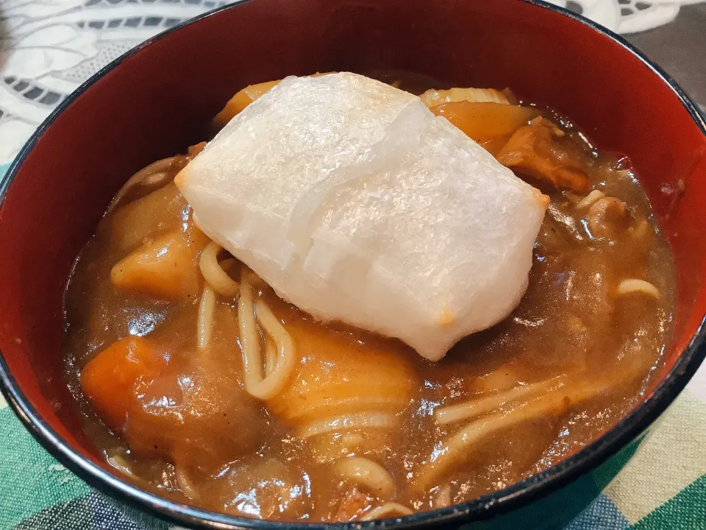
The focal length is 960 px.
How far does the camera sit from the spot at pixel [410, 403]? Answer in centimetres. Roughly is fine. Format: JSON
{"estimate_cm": 18}
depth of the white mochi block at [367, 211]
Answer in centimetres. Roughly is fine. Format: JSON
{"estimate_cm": 17}
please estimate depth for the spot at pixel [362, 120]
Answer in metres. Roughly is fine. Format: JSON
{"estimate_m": 0.18}
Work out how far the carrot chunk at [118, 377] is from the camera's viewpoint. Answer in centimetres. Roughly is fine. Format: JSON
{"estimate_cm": 18}
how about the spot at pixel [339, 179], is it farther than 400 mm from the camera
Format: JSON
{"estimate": false}
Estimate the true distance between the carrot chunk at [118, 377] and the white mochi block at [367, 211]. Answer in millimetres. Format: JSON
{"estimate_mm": 56}
